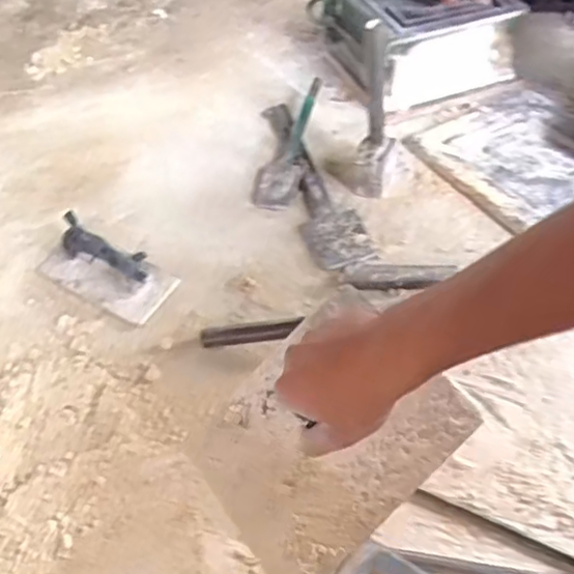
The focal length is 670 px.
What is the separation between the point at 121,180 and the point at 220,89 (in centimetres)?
24.6

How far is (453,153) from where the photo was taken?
95.9 centimetres

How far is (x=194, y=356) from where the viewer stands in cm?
78.8

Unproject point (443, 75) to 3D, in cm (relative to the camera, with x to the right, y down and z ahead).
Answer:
(23.6, -31.9, 101.3)

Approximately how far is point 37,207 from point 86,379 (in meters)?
0.320

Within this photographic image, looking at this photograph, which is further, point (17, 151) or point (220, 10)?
point (220, 10)

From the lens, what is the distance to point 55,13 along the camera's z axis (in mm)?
1345

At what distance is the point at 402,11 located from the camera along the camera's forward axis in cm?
97.7

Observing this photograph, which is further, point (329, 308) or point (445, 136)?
point (445, 136)

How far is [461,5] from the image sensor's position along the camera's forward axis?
992mm

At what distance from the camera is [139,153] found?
1.016m

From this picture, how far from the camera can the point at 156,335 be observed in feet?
2.687

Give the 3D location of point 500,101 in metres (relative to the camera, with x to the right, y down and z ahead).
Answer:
(0.332, -0.289, 1.044)

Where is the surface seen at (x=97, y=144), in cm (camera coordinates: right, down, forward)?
(-29.1, -21.9, 103.7)

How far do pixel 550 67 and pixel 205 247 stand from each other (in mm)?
662

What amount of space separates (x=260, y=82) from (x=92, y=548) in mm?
768

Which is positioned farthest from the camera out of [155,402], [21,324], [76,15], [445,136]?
[76,15]

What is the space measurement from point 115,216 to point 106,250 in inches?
5.46

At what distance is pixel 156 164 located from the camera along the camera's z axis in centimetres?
99.7

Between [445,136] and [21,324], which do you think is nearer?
[21,324]

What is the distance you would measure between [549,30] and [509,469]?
0.834 m

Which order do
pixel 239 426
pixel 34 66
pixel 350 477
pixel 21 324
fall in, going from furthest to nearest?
1. pixel 34 66
2. pixel 21 324
3. pixel 239 426
4. pixel 350 477

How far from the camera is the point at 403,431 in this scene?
0.515m
